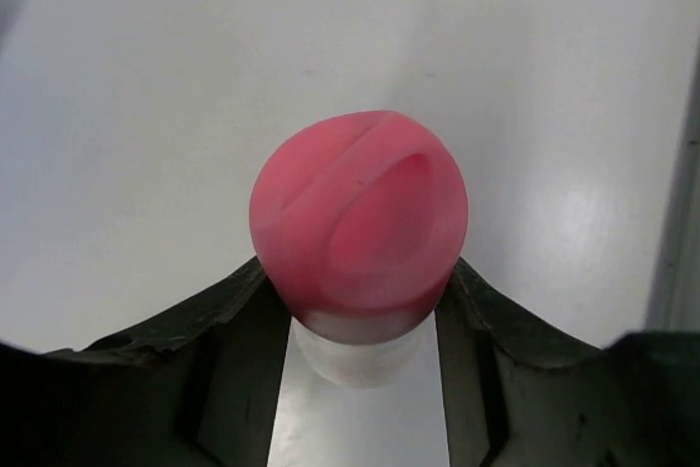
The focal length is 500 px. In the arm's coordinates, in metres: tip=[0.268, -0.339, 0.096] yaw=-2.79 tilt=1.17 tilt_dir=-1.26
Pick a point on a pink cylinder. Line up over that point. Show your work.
Pink cylinder: at (360, 228)
Spot straight below the gripper: (363, 257)
Offset right in the image ~ -0.003 m
Offset up in the image ~ -0.004 m
Image right, in the arm's axes = (cos(yaw), sin(yaw)) = (cos(-2.79), sin(-2.79)) = (-0.939, -0.344)
Image up, in the arm's axes = (-sin(yaw), cos(yaw)) = (0.344, -0.939)
Move = offset right * image right + offset up * image up = -0.003 * (-0.939, -0.344) + (-0.004) * (0.344, -0.939) = (0.001, 0.005) m
Goal = tip + move = (0.268, -0.339) + (0.001, 0.005) = (0.269, -0.334) m
Distance to move = sqrt(0.001**2 + 0.005**2) = 0.005 m
Already lined up (within 0.02 m)? 0.005 < 0.02, so yes
